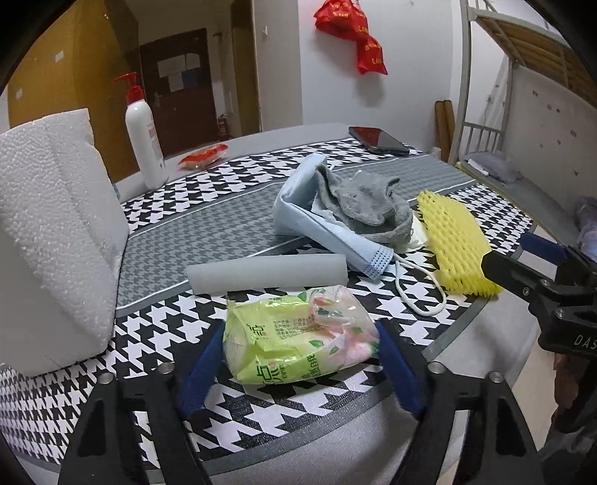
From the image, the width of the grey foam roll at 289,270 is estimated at 2 cm.
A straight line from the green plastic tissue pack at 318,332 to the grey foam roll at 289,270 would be 6 cm long.
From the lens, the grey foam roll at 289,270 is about 15 cm away.
